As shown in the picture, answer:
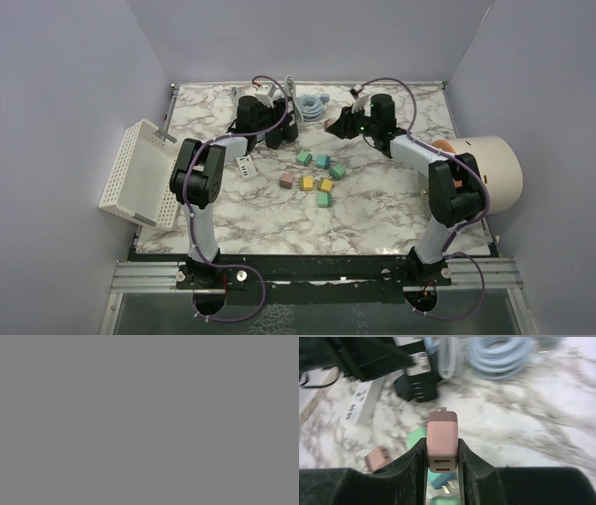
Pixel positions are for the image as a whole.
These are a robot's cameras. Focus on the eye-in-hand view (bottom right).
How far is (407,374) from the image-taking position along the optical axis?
0.836 ft

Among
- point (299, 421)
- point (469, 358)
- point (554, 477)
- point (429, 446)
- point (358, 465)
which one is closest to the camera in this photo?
point (554, 477)

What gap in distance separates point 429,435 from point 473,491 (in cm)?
6.7

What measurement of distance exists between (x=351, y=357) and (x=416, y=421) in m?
0.166

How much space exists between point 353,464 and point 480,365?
0.366m

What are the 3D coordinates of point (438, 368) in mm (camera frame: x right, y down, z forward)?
(-19, -99, 281)

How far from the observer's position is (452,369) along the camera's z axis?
273mm

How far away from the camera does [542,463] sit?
0.223 meters

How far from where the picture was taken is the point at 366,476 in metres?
0.042

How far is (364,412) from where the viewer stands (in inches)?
14.53

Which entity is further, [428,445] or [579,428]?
[579,428]

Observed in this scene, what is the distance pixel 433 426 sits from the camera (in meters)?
0.129

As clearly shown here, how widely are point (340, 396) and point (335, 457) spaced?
0.623ft

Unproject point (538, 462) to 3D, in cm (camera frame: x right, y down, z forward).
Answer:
(13.5, 6.1, 22.6)

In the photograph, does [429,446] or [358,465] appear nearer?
[429,446]

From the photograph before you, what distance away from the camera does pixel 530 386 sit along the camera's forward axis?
0.850ft

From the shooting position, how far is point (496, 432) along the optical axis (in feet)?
0.854
